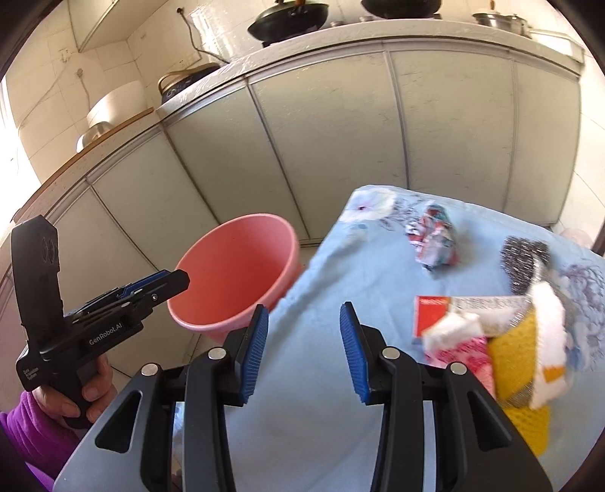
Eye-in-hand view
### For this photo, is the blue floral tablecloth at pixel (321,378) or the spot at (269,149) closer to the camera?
The blue floral tablecloth at pixel (321,378) sits closer.

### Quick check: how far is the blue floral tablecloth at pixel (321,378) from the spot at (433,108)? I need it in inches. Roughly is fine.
Roughly 27 inches.

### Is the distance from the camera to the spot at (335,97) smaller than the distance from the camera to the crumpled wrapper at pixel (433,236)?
no

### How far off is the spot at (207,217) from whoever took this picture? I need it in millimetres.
Its depth is about 912 millimetres.

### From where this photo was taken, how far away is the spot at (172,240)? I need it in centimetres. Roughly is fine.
About 73 centimetres.

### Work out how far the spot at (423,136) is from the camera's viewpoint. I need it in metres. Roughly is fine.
Roughly 0.55 metres from the viewpoint.

